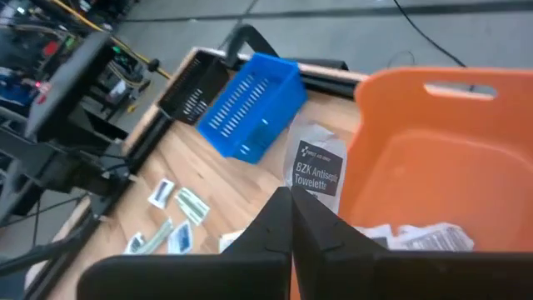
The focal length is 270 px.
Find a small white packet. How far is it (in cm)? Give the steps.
Location: (158, 198)
Opposite edges: (155, 205), (169, 181)
Span in pixels = √((169 - 155)² + (205 - 181)²) = 28 px
Physical span ≈ 5.1 cm
Distance = focal length × physical span / span in pixels = 270 × 5.1 / 28 = 49.2 cm
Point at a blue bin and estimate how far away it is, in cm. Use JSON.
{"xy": [252, 104], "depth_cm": 44.6}
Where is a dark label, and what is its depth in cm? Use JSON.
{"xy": [317, 167], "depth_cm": 12.1}
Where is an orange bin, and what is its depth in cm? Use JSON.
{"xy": [439, 169], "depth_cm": 23.8}
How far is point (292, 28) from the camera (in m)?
2.103
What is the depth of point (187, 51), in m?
3.204
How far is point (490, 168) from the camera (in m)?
0.215
